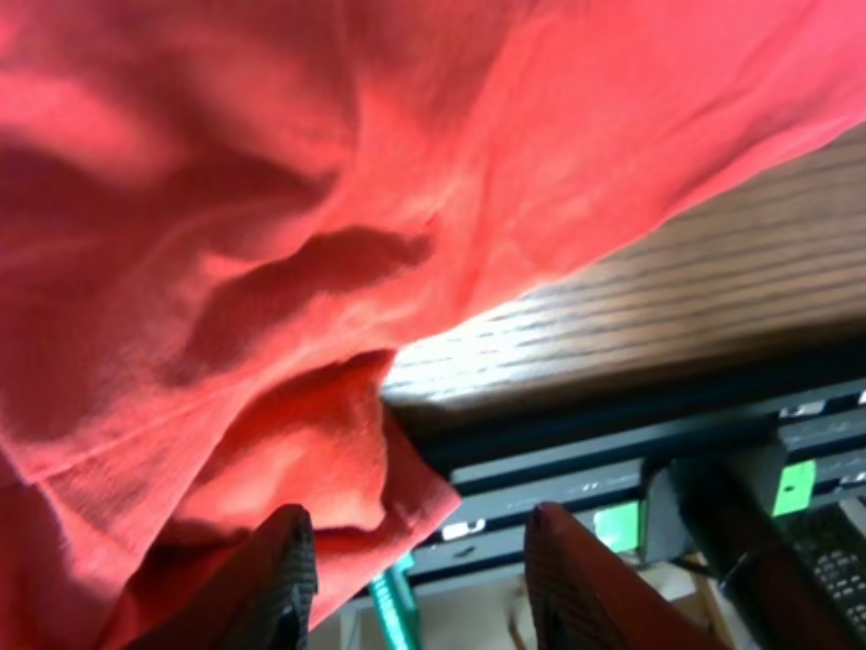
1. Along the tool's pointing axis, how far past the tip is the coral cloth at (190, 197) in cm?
6.5 cm
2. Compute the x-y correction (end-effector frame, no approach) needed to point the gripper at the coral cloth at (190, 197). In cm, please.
5.3 cm to the left, then 3.9 cm up
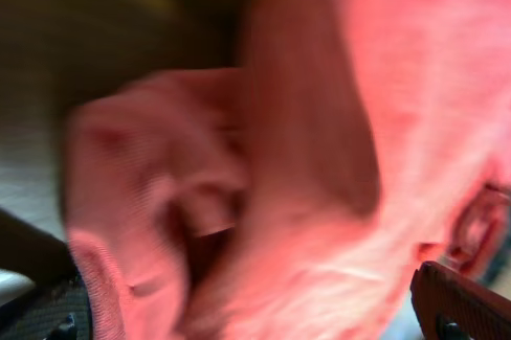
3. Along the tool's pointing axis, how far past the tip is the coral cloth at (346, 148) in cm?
1.8 cm
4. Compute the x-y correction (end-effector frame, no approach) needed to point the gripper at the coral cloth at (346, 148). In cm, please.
2.7 cm to the right, then 3.3 cm up
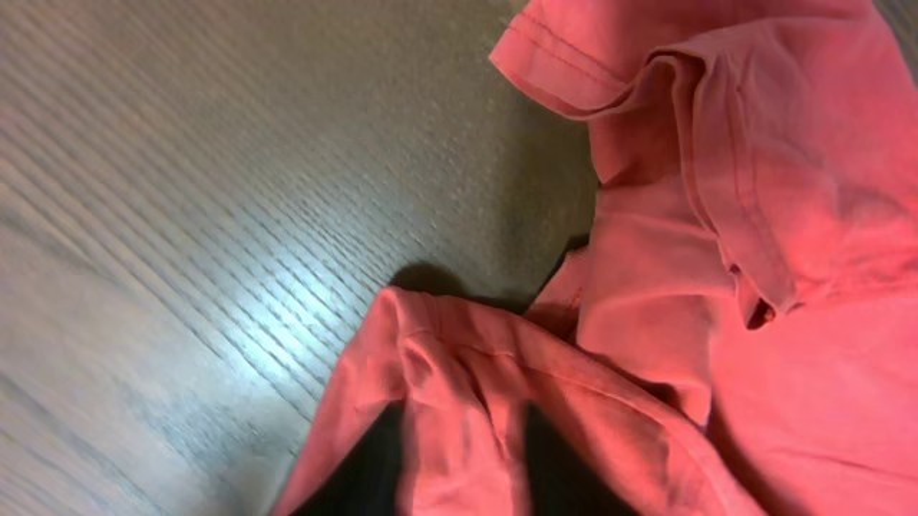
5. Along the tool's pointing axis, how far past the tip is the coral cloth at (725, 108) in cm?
8.0 cm
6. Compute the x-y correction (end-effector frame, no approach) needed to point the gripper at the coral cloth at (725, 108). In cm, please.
8.3 cm to the right, then 5.1 cm up
